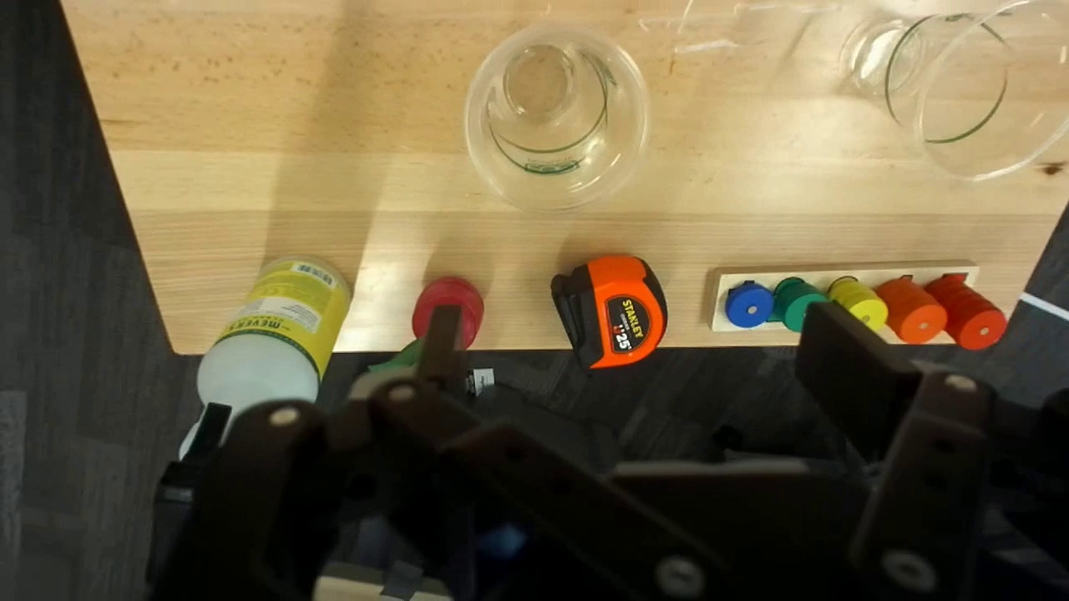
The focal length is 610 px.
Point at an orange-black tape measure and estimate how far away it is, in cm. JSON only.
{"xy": [610, 295], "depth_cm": 43.9}
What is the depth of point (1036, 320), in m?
1.56
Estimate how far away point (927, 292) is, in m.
0.48
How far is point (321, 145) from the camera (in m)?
0.42
